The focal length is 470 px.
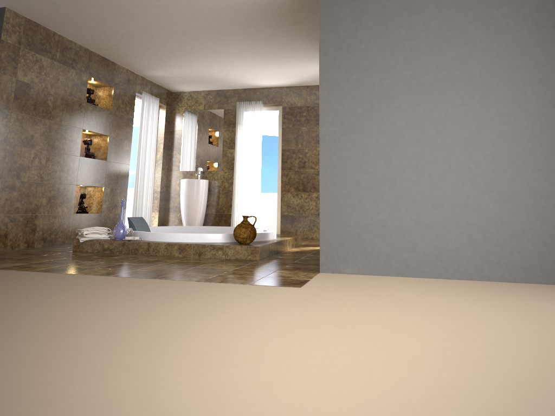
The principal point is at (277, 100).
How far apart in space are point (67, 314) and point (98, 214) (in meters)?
4.51

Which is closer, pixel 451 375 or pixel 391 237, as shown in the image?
pixel 451 375

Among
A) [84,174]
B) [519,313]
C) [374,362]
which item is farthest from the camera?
[84,174]

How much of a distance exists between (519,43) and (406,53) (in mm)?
837

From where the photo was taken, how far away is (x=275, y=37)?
5.70m

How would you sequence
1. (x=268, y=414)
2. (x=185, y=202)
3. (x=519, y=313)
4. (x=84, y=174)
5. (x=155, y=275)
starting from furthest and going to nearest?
(x=185, y=202) → (x=84, y=174) → (x=155, y=275) → (x=519, y=313) → (x=268, y=414)

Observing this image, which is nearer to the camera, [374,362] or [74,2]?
[374,362]

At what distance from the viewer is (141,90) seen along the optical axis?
751 cm

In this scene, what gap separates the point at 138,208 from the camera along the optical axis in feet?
23.6

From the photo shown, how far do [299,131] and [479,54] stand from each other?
4423 mm

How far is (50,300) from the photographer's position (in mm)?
2400

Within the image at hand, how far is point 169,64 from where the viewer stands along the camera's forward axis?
271 inches

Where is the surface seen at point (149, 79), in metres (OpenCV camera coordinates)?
(-2.12, -0.34, 7.75)

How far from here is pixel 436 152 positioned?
3.55m

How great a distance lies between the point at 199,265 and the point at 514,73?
2.92 metres

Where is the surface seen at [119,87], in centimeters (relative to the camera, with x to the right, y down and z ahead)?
(-234, -19, 692)

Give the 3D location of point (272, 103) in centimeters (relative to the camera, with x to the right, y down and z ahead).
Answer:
(-8, 6, 802)

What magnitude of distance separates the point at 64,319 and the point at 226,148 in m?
6.04

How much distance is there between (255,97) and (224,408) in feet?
23.1

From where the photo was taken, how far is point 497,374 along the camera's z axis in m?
1.42

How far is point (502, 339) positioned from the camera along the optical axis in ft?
5.93

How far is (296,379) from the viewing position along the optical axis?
1352mm

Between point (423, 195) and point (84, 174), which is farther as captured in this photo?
point (84, 174)
